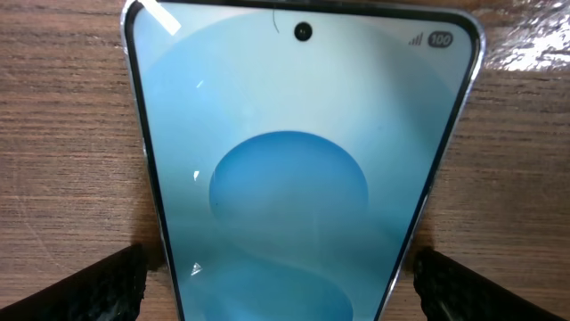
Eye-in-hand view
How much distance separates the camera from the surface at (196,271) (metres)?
0.090 m
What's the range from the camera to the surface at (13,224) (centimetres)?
8.8 cm
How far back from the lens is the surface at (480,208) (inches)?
3.3 in
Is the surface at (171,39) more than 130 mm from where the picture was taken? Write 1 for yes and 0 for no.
0
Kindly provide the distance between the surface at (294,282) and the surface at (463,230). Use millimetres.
55 mm
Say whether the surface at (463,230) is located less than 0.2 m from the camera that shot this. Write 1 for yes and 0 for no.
1
